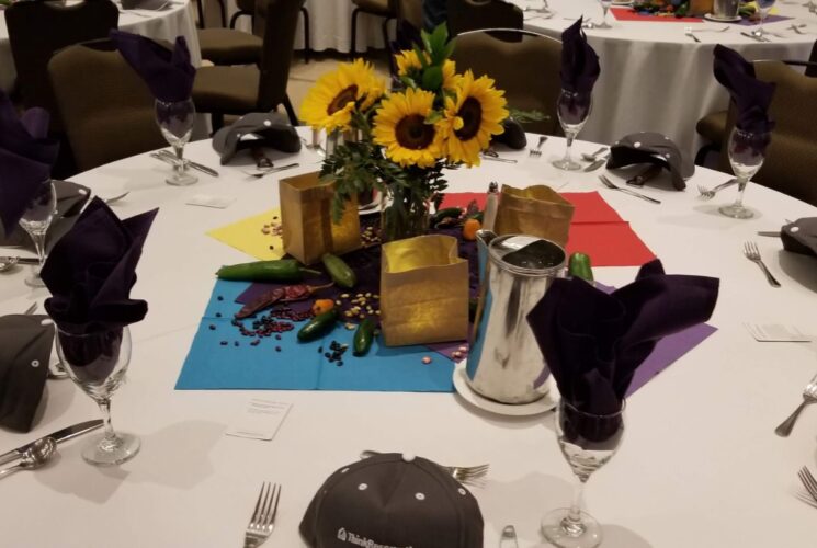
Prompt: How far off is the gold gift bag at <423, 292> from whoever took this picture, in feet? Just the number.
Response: 5.5

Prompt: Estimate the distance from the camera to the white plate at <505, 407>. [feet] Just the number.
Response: 5.2

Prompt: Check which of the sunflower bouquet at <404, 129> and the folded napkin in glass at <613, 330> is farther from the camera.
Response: sunflower bouquet

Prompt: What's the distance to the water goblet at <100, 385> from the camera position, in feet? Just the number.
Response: 4.8

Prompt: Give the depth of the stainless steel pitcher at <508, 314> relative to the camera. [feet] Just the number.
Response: 5.1

